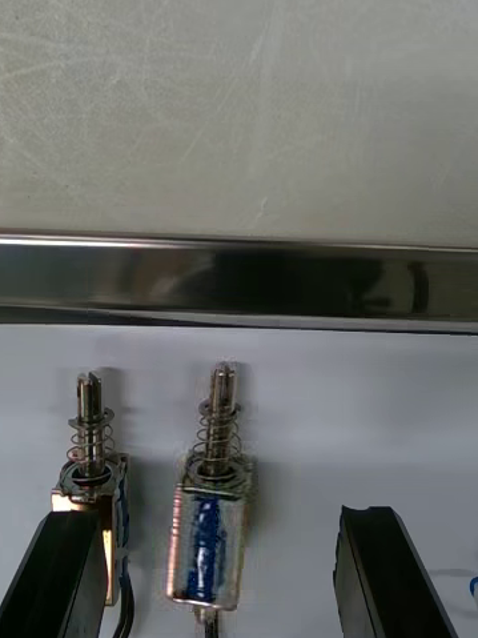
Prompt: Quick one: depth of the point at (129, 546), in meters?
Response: 0.133 m

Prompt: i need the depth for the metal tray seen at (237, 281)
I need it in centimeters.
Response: 11.2 cm

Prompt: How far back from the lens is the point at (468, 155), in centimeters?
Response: 10.5 cm

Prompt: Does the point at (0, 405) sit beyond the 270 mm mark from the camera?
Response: no

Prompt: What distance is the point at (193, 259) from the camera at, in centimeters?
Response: 11.1 cm

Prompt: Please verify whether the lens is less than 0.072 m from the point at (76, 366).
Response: no

